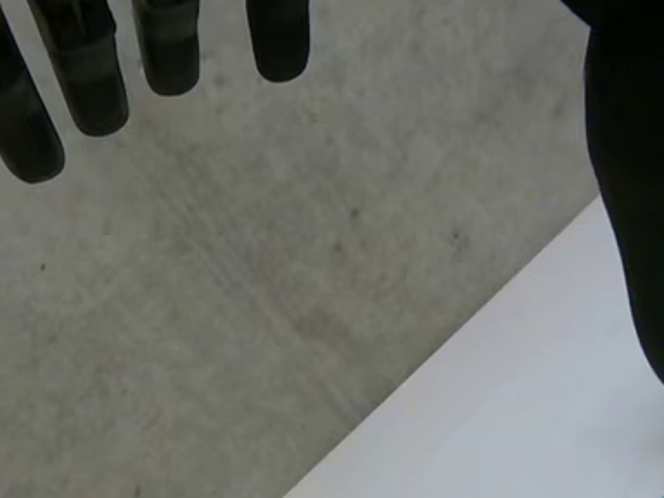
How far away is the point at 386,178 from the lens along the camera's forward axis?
2.408 ft

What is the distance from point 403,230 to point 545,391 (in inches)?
11.56

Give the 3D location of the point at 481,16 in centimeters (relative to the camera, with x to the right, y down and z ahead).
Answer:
(16.6, -25.7, 79.4)

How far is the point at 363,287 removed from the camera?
711 millimetres

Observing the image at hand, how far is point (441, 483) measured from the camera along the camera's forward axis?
45.9 centimetres

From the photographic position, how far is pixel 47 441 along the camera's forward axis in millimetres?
596

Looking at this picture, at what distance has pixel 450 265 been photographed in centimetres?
74.5

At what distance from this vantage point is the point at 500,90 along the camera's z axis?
0.79 m

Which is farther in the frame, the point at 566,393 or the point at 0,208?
the point at 0,208

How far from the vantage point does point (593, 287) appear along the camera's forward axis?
1.898 feet

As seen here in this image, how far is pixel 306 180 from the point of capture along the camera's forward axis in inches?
27.79

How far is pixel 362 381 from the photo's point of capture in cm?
69.8

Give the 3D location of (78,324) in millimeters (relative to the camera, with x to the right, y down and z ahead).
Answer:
(-236, 70, 618)

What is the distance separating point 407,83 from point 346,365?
1.016 ft

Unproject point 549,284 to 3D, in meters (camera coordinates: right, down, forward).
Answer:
(0.208, 0.035, 0.661)

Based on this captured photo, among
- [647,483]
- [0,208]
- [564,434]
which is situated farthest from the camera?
[0,208]

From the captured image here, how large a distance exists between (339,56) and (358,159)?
11.0 cm

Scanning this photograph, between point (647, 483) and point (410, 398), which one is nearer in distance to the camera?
point (647, 483)

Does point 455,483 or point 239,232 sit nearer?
point 455,483

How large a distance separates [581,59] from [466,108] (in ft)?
0.56

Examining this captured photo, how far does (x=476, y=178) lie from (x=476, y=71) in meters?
0.12

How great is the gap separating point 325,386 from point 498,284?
227 millimetres

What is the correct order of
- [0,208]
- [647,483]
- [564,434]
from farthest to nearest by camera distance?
[0,208] > [564,434] > [647,483]
